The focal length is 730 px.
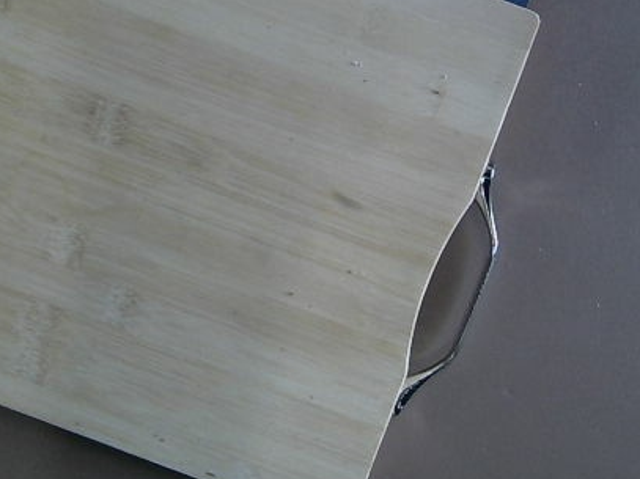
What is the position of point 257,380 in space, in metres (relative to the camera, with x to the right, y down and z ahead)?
(-0.027, 0.062, 0.323)

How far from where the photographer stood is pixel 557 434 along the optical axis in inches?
12.96

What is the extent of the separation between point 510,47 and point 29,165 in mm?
211

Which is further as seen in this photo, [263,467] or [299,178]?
[263,467]

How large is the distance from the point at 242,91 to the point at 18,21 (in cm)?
10.1

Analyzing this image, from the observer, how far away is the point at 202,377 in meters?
0.325

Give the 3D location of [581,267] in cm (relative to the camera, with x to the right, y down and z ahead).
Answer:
(11.4, 1.2, 31.7)

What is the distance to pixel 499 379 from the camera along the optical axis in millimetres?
327

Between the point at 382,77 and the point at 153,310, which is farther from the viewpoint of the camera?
the point at 153,310

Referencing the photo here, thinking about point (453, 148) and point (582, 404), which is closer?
point (453, 148)

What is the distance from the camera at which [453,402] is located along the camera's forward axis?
0.331 meters

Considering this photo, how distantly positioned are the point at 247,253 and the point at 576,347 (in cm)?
15.1

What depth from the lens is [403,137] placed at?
0.992ft

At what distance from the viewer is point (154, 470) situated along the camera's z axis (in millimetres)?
347

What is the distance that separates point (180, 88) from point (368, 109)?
0.264ft

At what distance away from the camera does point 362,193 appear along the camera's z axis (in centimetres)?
30.7

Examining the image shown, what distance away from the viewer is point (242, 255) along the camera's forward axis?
31.5 centimetres

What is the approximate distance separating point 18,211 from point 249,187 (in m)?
0.102

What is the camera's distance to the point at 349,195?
1.009 ft

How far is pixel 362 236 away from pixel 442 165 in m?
0.045

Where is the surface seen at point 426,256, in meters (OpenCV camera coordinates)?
(0.046, 0.007, 0.310)
